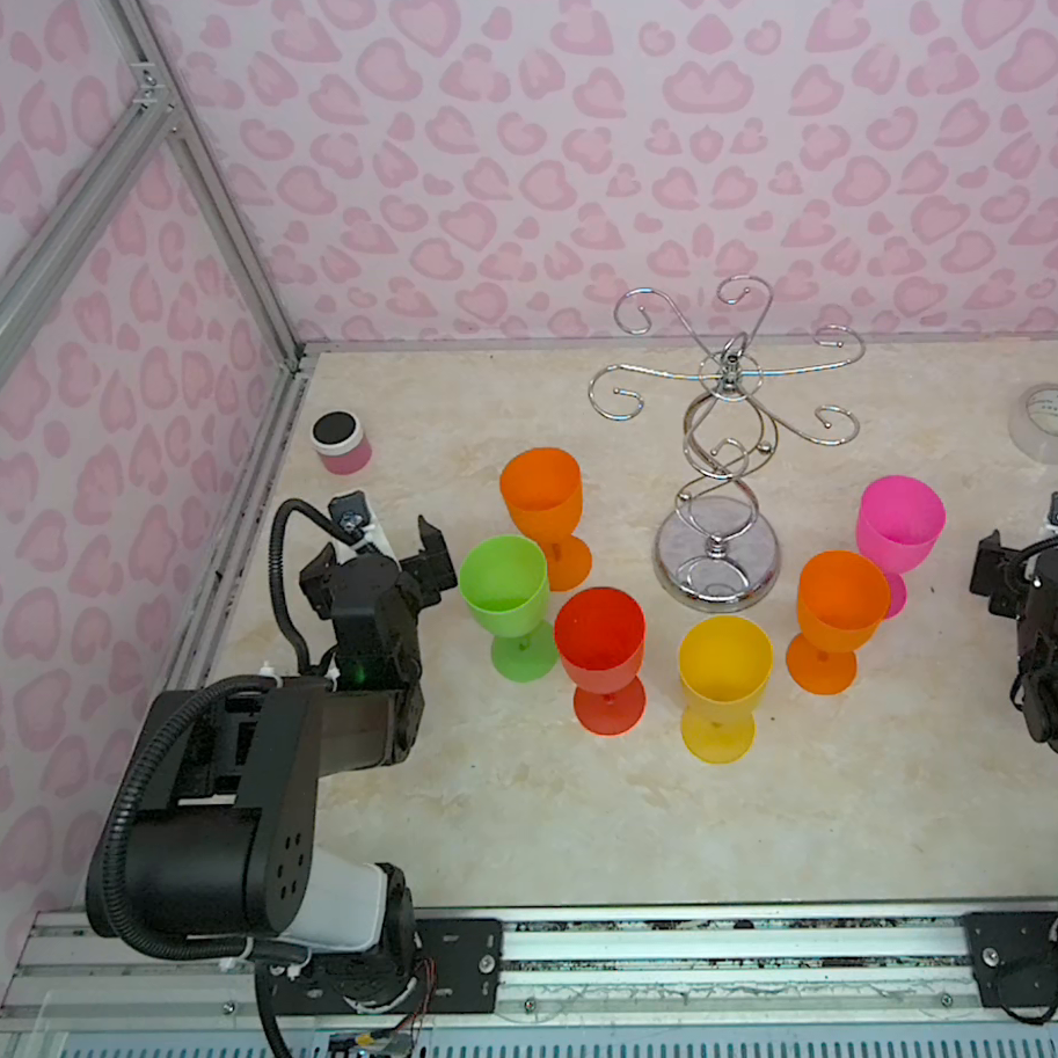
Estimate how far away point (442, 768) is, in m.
0.866
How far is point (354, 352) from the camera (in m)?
1.228
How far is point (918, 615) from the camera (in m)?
0.967
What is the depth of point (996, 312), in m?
1.241
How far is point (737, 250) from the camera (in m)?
1.155
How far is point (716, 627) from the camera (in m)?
0.778
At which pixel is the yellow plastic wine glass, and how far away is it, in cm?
(725, 662), 81.4 cm
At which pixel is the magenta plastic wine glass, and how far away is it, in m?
(898, 519), 0.894 m
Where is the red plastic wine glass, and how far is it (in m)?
(599, 634), 0.800 m
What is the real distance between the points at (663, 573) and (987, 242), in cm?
61.6
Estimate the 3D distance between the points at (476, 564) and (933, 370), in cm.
69.7
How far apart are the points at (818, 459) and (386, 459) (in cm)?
55.0
